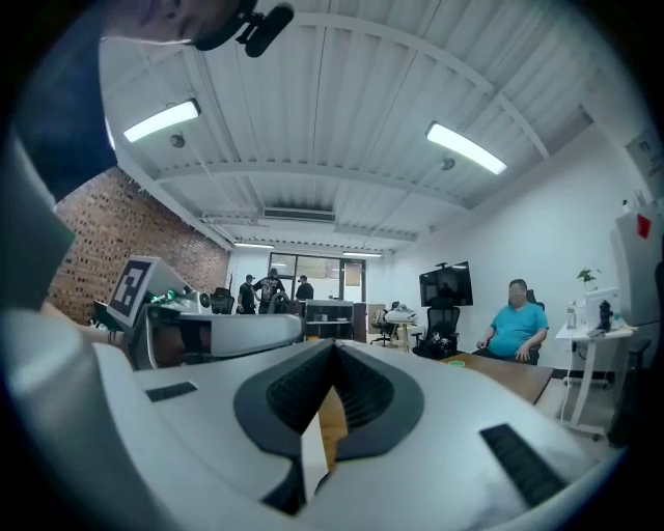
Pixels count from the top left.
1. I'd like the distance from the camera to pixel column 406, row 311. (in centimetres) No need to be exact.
313 centimetres, roughly.
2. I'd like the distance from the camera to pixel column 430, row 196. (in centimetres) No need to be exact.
208 centimetres, roughly.
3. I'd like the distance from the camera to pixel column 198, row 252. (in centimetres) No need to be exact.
301 centimetres, roughly.
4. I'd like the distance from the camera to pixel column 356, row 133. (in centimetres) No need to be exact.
142 centimetres, roughly.
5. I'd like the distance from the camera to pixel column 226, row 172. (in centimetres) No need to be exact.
171 centimetres, roughly.
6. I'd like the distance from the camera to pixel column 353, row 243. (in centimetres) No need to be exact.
422 centimetres, roughly.
